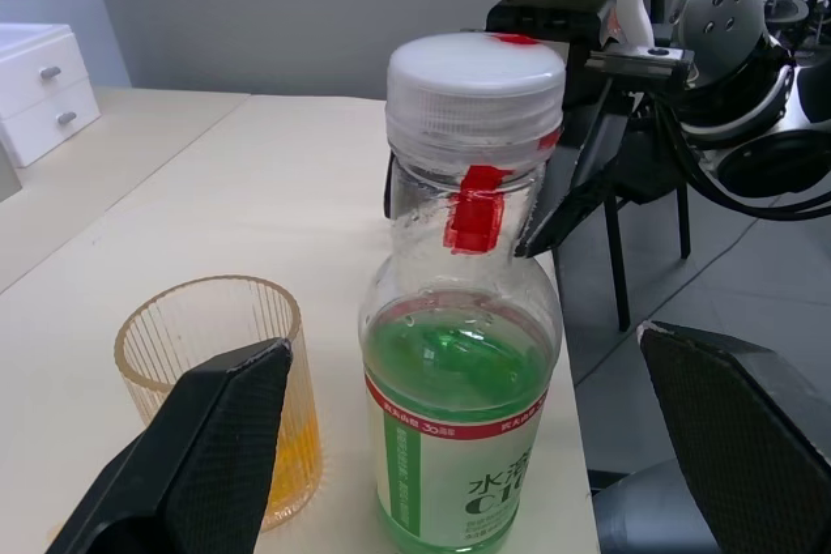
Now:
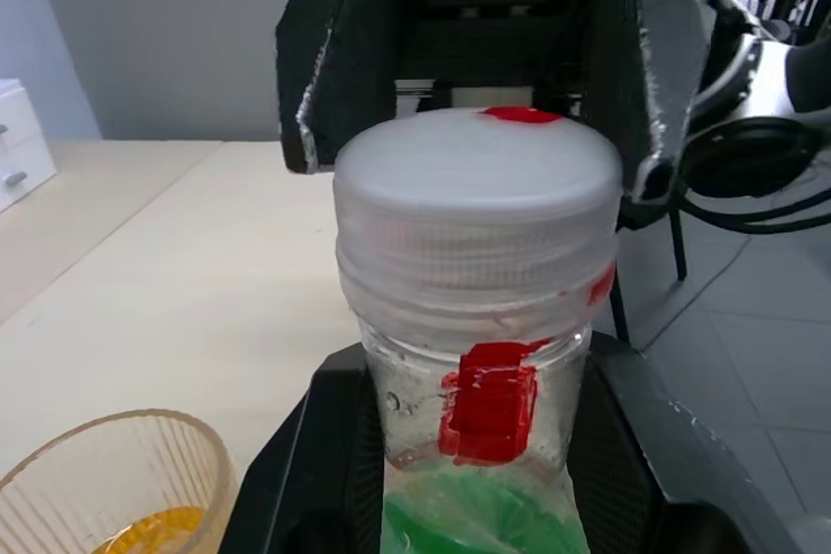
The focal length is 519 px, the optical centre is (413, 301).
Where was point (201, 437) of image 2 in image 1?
[282, 296]
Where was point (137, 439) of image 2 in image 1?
[230, 297]
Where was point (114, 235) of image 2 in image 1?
[160, 171]
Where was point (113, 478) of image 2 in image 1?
[209, 327]
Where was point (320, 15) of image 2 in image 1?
moved
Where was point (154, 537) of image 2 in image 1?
hidden
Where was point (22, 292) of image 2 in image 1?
[84, 214]
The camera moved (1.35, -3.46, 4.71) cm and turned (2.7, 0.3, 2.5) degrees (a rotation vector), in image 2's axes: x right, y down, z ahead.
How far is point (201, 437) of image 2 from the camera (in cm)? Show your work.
Match in image 1: (282, 296)
Lens distortion: small
With the camera's turn undone = (282, 296) rotated by (-2.7, -0.3, -2.5) degrees = (279, 326)
Parallax in y = 326 - 437 = -111 px
Pixels from centre = 326 - 301 = 25 px
Depth = (focal length · move down - pixels from centre · move ahead) / parallax = (519 · (-3.46) - 25 · 4.71) / (-111) = (-1795.74 - 117.75) / (-111) = -1913.49 / (-111) = 17.2 cm
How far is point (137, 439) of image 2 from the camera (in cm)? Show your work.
Match in image 1: (230, 297)
Lens distortion: small
With the camera's turn undone = (230, 297) rotated by (-2.7, -0.3, -2.5) degrees = (227, 330)
Parallax in y = 330 - 439 = -109 px
Pixels from centre = 330 - 301 = 29 px
Depth = (focal length · move down - pixels from centre · move ahead) / parallax = (519 · (-3.46) - 29 · 4.71) / (-109) = (-1795.74 - 136.59) / (-109) = -1932.33 / (-109) = 17.7 cm
